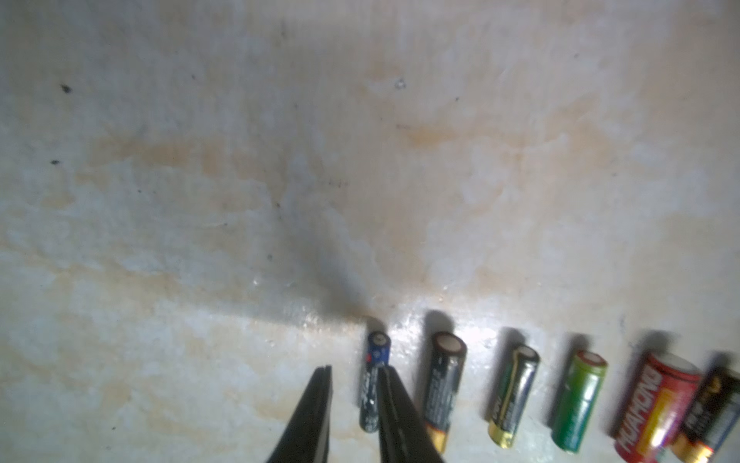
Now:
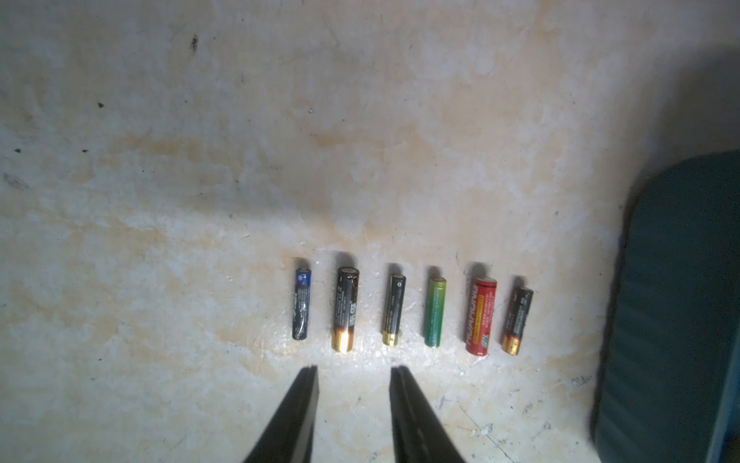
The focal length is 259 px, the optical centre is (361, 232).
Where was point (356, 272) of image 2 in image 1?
[461, 348]
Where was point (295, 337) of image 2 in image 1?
[365, 428]
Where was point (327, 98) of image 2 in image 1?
[429, 59]
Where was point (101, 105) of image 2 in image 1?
[67, 90]
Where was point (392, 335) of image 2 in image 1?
[508, 433]
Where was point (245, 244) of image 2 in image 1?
[292, 296]
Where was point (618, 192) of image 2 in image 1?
out of view
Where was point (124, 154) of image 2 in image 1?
[110, 166]
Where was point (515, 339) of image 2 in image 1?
[706, 449]
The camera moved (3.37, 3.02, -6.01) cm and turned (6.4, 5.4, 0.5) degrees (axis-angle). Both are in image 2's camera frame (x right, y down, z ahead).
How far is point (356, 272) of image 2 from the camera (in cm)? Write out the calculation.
Same point in image 1: (461, 348)
Lens distortion: small
Without the rotation = (461, 348) rotated by (-6.4, -5.4, -0.5) degrees = (440, 379)
Shift in y = 379 - 272 = 107 px
Pixels from centre = 379 - 232 = 147 px
Depth = (focal length × move down - pixels from centre × move ahead) / shift = (259 × 3.02 - 147 × (-6.01)) / 107 = (782.18 - (-883.47)) / 107 = 1665.65 / 107 = 15.6 cm
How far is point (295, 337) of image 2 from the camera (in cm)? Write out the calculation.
Same point in image 1: (365, 428)
Lens distortion: small, but non-square pixels can throw off triangulation
Estimated depth ≈ 16.2 cm
